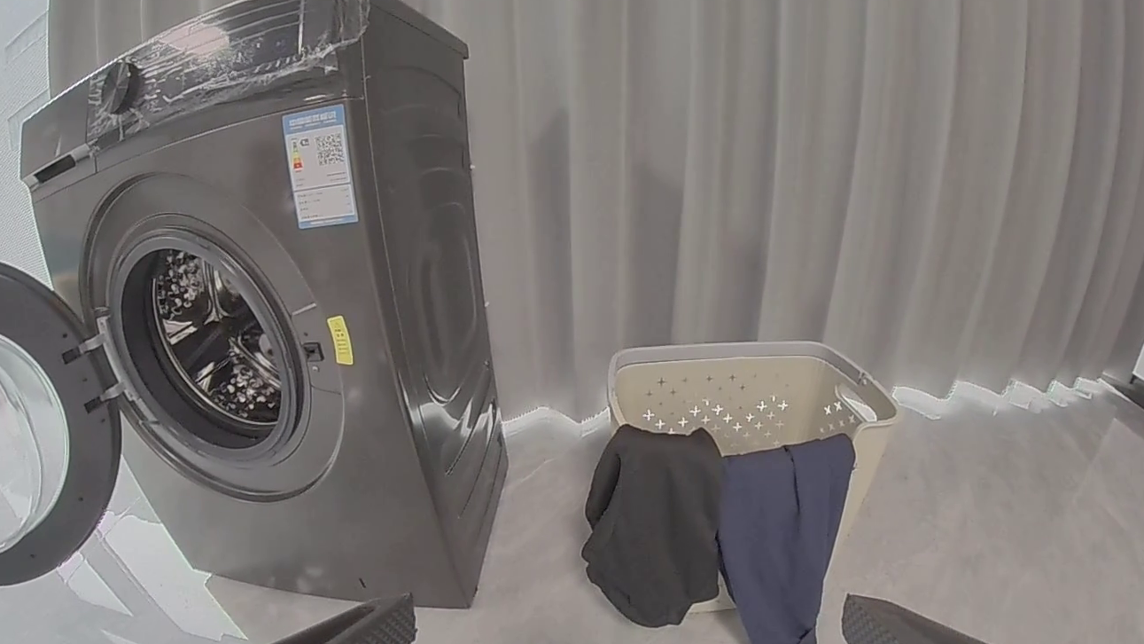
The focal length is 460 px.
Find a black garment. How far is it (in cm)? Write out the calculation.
Position in the image: (654, 505)
Endpoints: (588, 523), (716, 530)
Size in the image = sqrt((716 - 588)^2 + (530 - 523)^2) = 128 px
Actual size: about 15.0 cm
Depth = focal length * actual size / size in the image = 460 * 15.0 / 128 = 53.9 cm
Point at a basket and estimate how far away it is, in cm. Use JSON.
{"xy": [760, 396], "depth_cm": 76.9}
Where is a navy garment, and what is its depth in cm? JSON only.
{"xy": [784, 499], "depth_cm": 51.2}
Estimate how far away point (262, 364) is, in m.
0.765
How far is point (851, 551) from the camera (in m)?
0.760
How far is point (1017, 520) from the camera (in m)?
0.772
